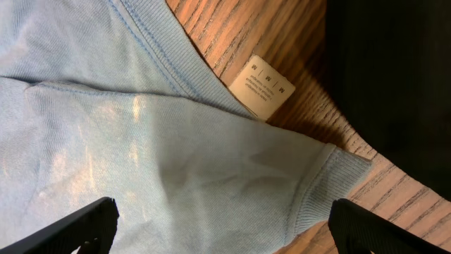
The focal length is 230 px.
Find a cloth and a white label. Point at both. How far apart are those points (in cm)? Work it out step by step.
Cloth: pixel (127, 128), depth ≈ 13.3 cm
White label: pixel (261, 87), depth ≈ 11.4 cm
Gap across the image ≈ 7.7 cm
Depth gap = 13.3 - 11.4 = 1.9 cm
Straight-line distance = sqrt(gap across the image^2 + depth gap^2) = sqrt(7.7^2 + 1.9^2) = 7.9 cm
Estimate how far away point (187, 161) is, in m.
0.132
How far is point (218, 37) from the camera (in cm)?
11.0
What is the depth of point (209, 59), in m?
0.114
